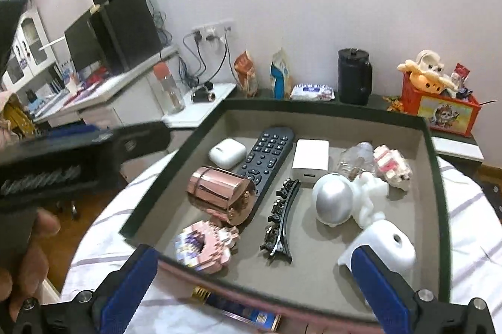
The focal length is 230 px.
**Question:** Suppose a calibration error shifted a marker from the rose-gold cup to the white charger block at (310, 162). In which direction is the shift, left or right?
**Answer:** Right.

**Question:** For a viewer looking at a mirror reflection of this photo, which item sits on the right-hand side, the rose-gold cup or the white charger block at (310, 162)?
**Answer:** The rose-gold cup.

